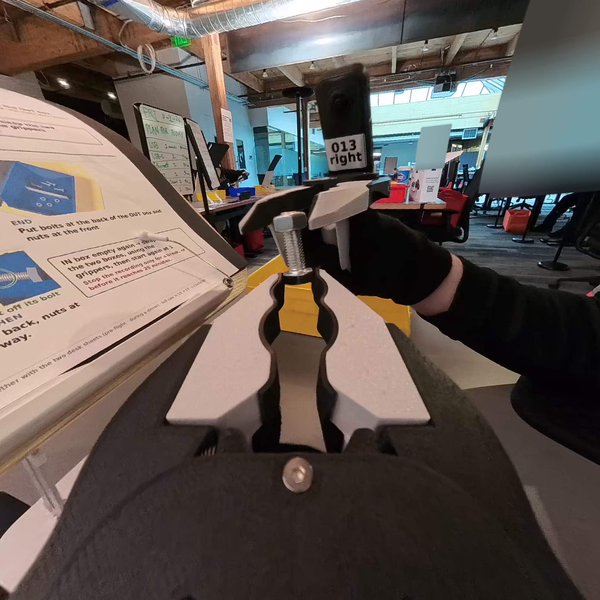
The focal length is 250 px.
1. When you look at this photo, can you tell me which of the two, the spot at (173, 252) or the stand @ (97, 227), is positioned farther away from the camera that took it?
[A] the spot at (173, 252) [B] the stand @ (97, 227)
A
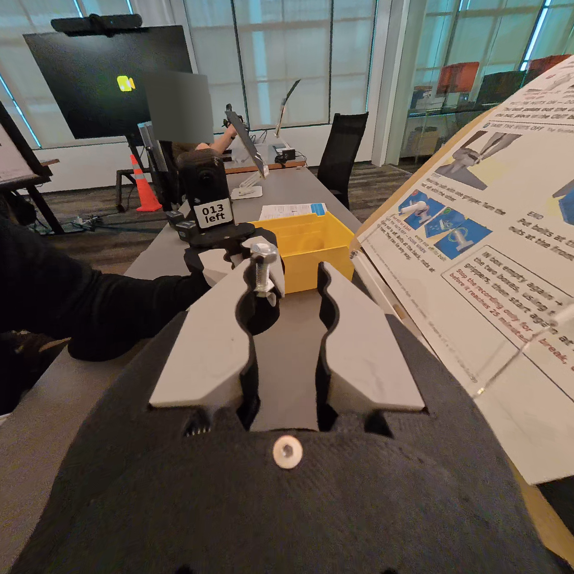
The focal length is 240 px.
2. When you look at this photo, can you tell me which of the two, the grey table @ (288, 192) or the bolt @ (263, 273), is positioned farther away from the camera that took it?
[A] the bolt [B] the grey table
B
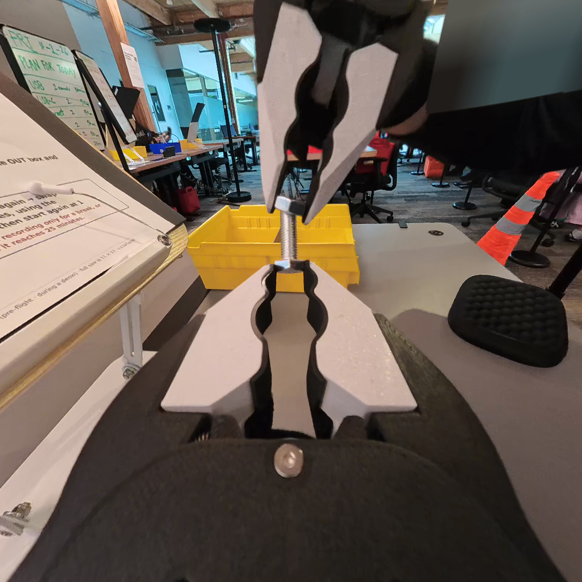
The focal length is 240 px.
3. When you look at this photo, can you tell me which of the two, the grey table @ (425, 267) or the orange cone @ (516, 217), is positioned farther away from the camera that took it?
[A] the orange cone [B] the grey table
A
